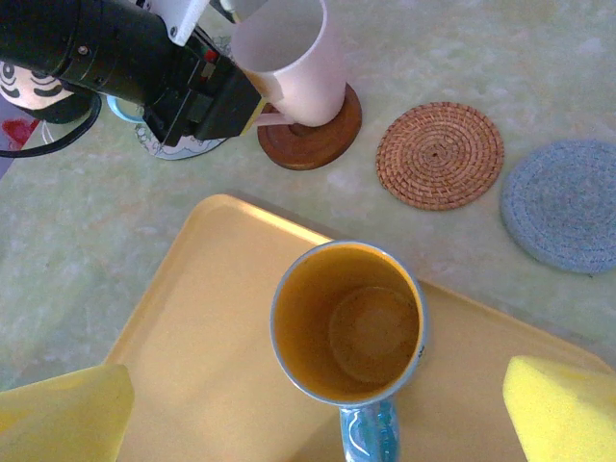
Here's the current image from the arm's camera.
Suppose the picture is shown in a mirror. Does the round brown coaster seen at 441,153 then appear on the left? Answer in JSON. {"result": "yes"}
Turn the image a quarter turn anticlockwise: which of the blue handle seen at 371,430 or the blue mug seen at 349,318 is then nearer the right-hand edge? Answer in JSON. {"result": "the blue handle"}
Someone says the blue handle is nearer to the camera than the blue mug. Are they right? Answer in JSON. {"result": "yes"}
